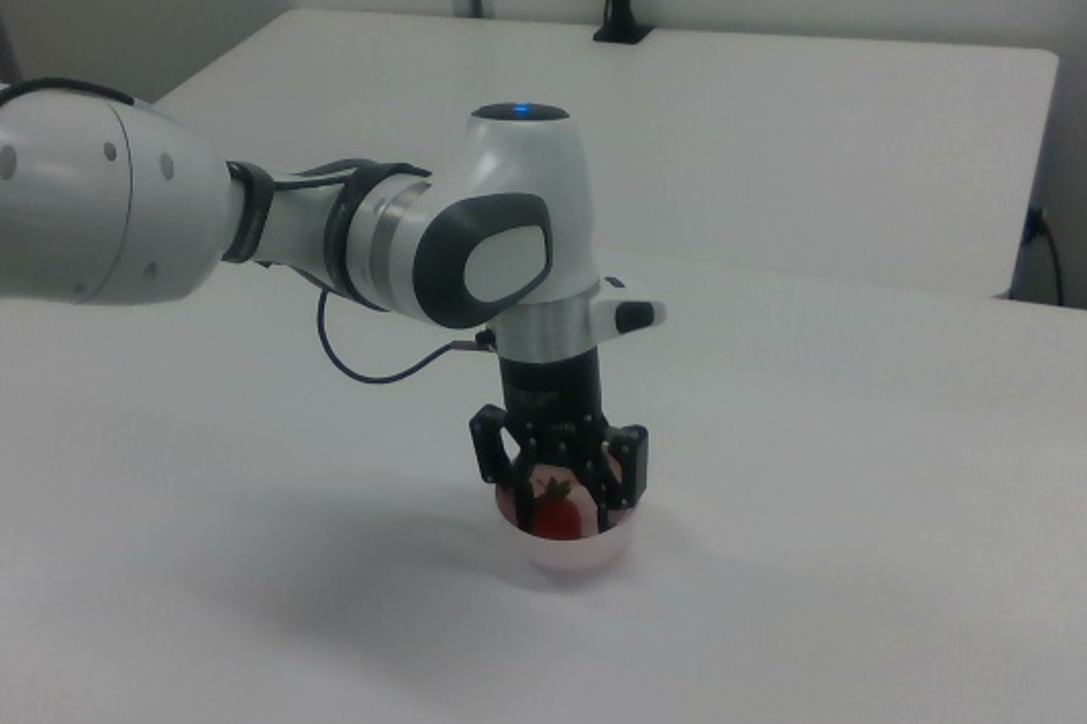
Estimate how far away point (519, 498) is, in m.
0.983
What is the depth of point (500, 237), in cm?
79.2
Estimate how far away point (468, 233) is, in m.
0.780
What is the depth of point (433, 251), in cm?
77.7
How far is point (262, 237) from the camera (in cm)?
82.2
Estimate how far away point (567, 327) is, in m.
0.873
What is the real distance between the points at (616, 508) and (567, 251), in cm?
21.7
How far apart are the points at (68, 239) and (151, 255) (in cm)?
4.5
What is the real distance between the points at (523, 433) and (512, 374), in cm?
7.0
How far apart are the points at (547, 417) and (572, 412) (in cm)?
1.8
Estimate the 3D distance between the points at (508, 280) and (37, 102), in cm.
32.3
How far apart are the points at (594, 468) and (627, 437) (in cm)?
5.1
